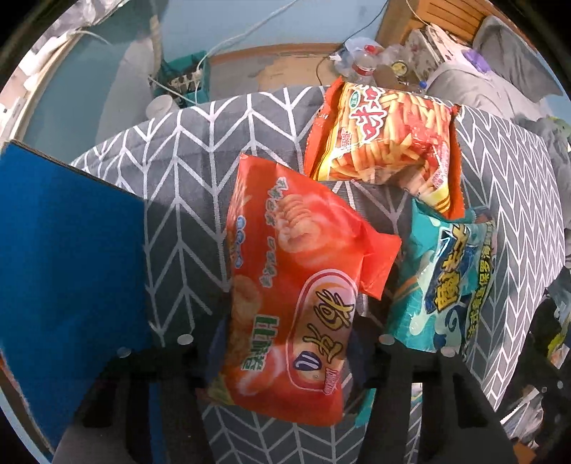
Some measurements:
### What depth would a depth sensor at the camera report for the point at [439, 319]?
I'd estimate 99 mm.

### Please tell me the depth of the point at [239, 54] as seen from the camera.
845 mm, roughly.

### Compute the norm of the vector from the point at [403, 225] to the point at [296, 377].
roughly 110 mm

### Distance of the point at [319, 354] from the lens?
Roughly 88 mm from the viewpoint.

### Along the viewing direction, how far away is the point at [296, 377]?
Maybe 87 mm.

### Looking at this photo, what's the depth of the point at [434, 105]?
The camera is 83 mm from the point at [434, 105].

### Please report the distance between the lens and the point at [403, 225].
Maybe 126 mm.

